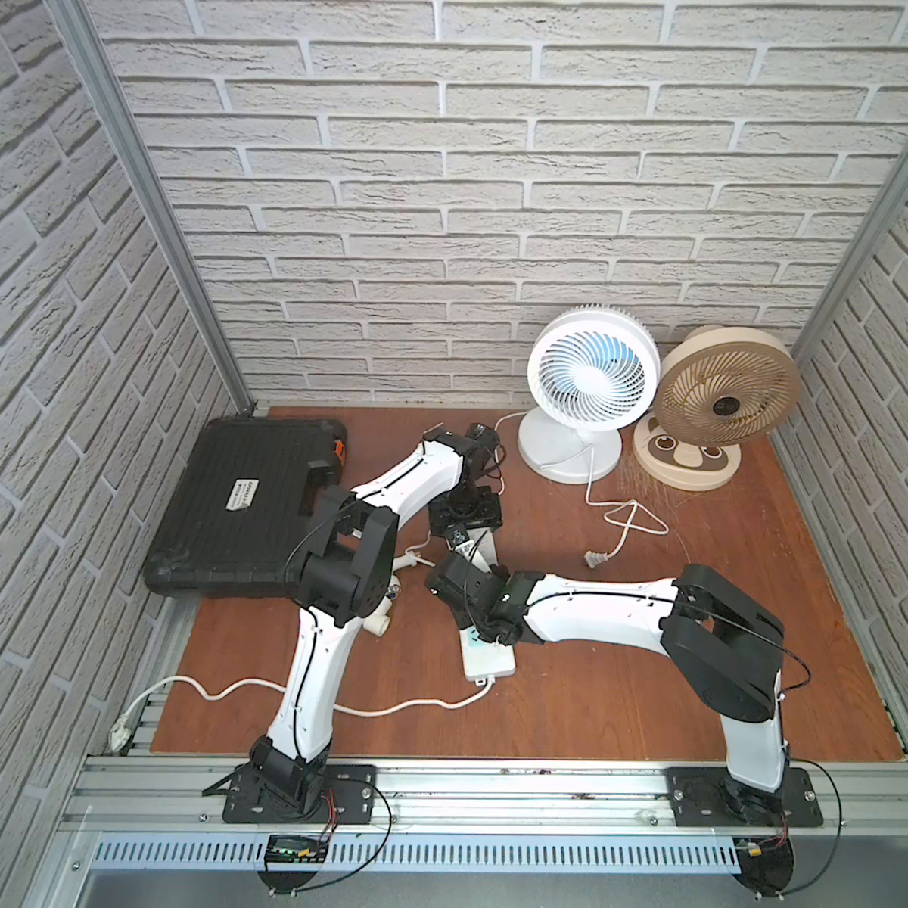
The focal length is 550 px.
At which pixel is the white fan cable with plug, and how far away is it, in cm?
(629, 516), 92.6 cm
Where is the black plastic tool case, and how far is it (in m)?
(250, 496), 0.982 m
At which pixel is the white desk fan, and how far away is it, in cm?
(592, 371), 90.5 cm
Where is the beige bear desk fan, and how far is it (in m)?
(719, 389), 0.919 m
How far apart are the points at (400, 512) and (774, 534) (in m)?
0.77
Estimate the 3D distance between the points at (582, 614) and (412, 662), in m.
0.40
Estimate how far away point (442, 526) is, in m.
0.91
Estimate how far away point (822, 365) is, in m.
1.09
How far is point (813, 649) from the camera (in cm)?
88.4
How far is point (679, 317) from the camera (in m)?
1.09
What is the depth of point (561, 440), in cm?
112.6
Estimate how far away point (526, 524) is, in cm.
103.8
